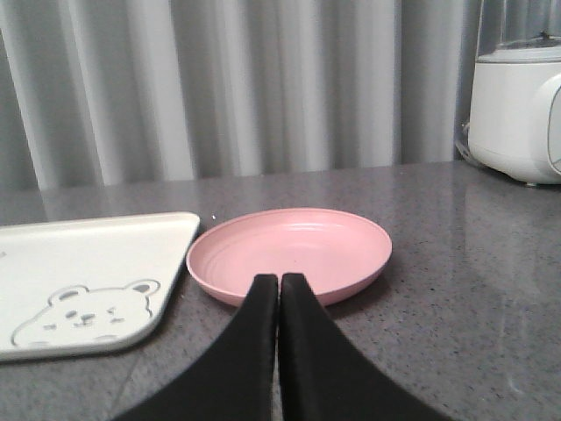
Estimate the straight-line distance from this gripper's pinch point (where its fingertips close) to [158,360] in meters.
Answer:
0.233

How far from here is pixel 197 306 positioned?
379 millimetres

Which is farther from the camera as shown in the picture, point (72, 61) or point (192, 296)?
point (72, 61)

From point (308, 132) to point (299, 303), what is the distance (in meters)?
0.686

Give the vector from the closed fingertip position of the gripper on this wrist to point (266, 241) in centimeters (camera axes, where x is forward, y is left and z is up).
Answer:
(35.8, 1.7, -1.9)

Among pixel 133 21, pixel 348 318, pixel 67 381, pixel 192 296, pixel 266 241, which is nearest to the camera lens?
pixel 67 381

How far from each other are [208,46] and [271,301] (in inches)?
28.13

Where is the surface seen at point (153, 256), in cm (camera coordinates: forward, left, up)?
(46.8, 13.6, -6.4)

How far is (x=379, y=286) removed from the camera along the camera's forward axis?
38.8 centimetres

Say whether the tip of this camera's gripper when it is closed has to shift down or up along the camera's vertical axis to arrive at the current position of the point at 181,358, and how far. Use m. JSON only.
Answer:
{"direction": "down", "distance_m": 0.087}

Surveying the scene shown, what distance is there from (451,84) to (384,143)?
5.88 inches

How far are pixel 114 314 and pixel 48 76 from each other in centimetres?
57.1

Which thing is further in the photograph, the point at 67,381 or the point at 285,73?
the point at 285,73

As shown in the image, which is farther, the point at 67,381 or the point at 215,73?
the point at 215,73

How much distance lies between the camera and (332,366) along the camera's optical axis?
0.244ft

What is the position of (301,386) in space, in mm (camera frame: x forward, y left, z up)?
(68, -3, -29)

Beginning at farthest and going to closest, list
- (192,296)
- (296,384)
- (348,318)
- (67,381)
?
(192,296) → (348,318) → (67,381) → (296,384)

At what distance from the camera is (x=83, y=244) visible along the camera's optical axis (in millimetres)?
520

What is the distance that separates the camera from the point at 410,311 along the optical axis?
1.145 ft

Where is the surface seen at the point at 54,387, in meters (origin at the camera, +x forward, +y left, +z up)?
(0.301, 0.155, -0.130)

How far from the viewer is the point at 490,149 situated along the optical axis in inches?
24.96

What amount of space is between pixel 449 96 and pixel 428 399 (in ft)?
2.032

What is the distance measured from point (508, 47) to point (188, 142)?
1.724 feet

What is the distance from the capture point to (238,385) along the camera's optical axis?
0.067m

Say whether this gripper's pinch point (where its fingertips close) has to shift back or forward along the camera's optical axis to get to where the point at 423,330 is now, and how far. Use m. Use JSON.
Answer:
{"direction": "forward", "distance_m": 0.206}

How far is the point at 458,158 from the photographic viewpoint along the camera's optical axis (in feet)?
2.576

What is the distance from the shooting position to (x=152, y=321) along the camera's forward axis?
0.338m
